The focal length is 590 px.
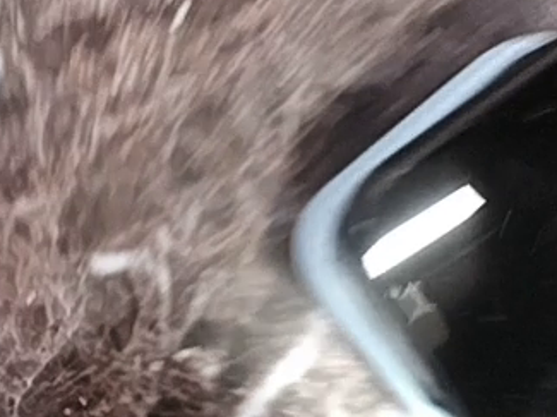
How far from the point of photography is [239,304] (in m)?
0.110

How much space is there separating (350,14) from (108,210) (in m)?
0.059

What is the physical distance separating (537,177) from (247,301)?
0.059 meters

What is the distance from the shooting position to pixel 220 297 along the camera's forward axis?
10.9cm

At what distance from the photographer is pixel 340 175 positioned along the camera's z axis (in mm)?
108

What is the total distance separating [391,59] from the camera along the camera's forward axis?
4.50 inches

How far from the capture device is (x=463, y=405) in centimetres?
10.6

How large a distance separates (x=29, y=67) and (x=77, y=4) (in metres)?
0.014

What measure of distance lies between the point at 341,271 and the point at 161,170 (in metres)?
0.036

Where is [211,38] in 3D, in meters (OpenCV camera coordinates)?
(-0.012, -0.031, 0.104)

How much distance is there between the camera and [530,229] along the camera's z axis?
0.103 metres

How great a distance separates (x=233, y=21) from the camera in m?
0.105

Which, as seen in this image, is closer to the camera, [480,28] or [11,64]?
[11,64]

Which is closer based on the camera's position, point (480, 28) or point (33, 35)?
point (33, 35)

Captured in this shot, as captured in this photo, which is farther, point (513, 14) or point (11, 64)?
point (513, 14)

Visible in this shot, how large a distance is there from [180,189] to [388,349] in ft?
0.155

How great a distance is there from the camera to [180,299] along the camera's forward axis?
107 mm

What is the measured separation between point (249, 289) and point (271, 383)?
0.020m

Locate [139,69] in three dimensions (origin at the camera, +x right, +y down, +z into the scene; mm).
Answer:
(-25, -25, 101)

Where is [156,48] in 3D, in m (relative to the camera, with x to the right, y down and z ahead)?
(-0.022, -0.029, 0.102)

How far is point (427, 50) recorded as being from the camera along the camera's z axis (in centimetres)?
11.6
